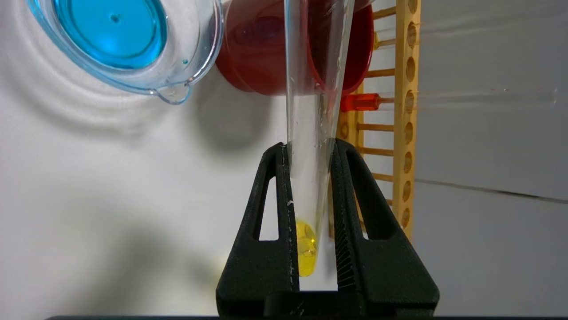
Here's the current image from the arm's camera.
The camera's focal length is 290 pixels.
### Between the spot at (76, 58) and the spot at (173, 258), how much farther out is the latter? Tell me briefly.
The gap is 5.3 cm.

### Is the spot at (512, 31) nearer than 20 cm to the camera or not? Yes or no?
no

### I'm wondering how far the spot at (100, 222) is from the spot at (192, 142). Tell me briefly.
Straight line: 7.5 cm.

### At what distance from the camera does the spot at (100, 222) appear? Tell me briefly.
I'd say 16.6 cm.

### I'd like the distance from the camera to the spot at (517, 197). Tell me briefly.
About 39.7 cm from the camera.

